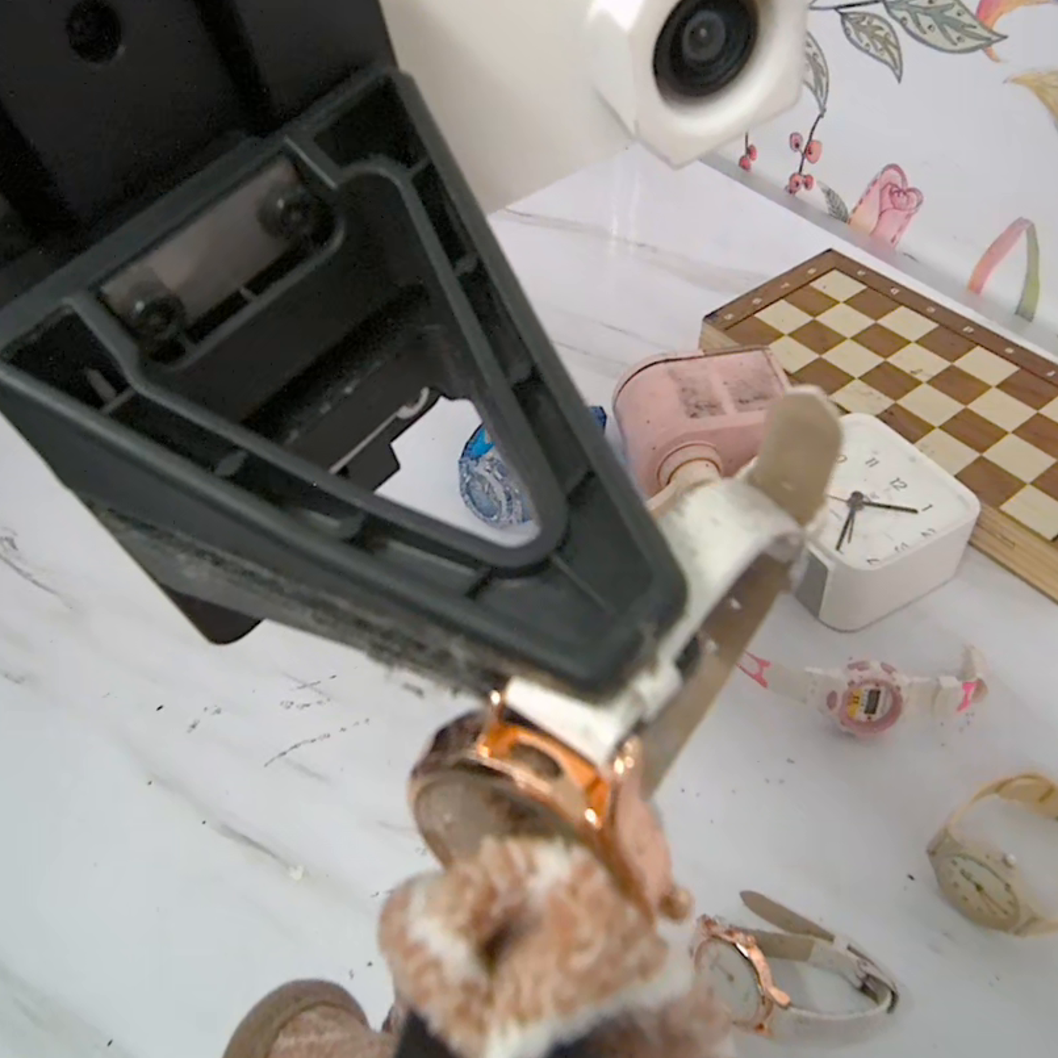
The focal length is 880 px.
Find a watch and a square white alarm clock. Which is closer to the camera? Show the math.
Watch: pixel (971, 870), depth ≈ 32.7 cm
Square white alarm clock: pixel (893, 526), depth ≈ 42.0 cm
Comparison: 32.7 < 42.0
Closer to the camera: watch
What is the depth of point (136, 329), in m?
0.101
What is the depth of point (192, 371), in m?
0.103
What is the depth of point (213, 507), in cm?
9.4
